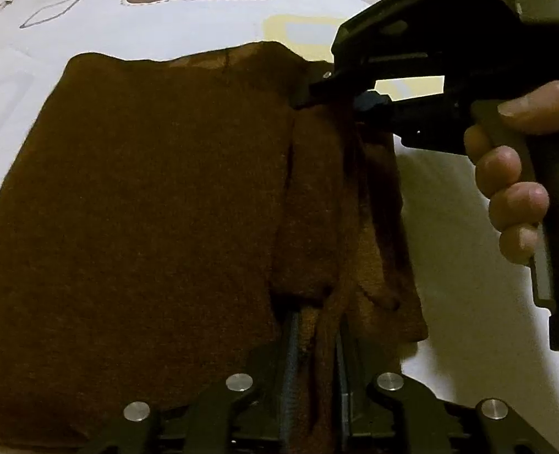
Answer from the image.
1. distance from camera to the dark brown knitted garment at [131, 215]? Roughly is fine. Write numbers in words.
one hundred thirty-eight millimetres
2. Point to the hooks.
hooks not visible
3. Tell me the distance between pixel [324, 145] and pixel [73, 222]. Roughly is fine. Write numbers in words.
one hundred twenty-three millimetres
